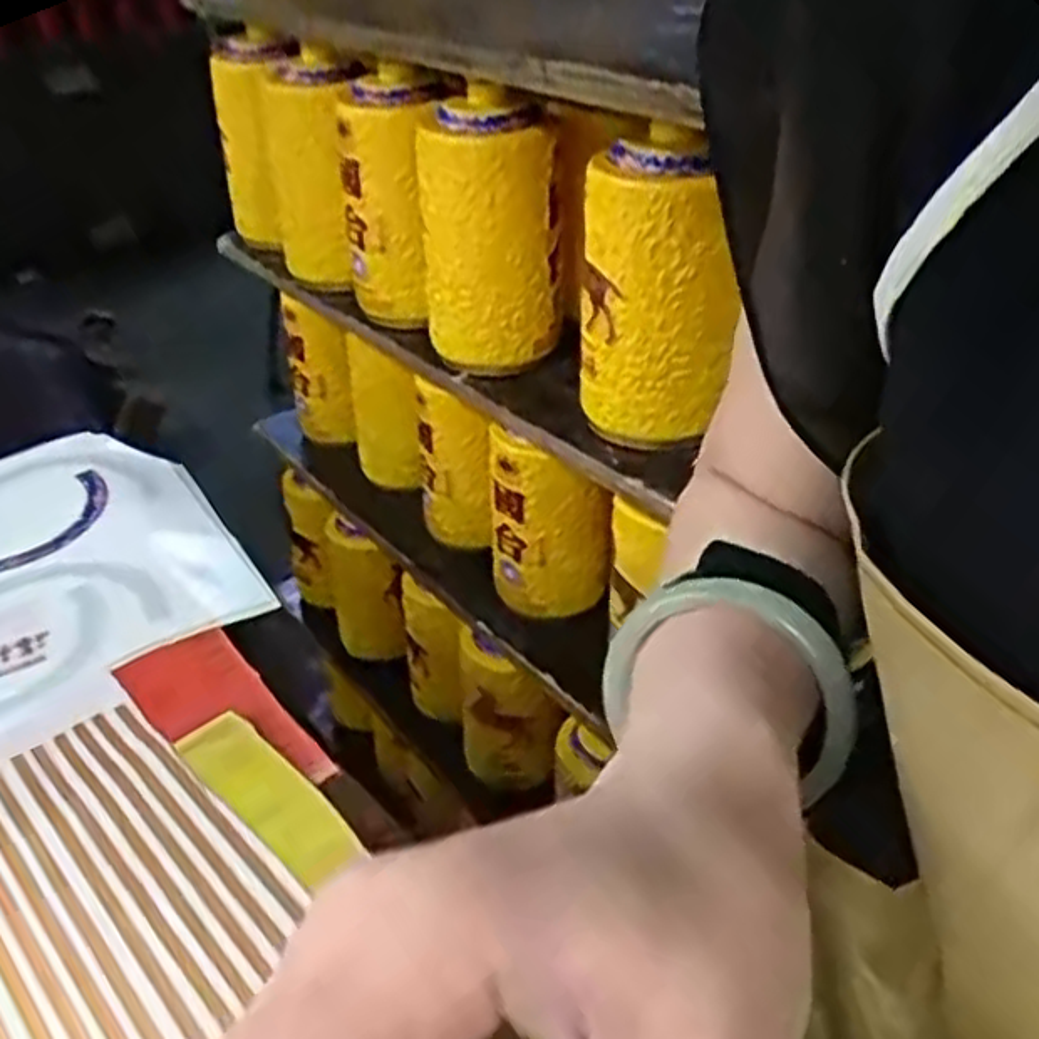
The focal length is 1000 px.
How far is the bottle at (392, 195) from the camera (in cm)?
71.5
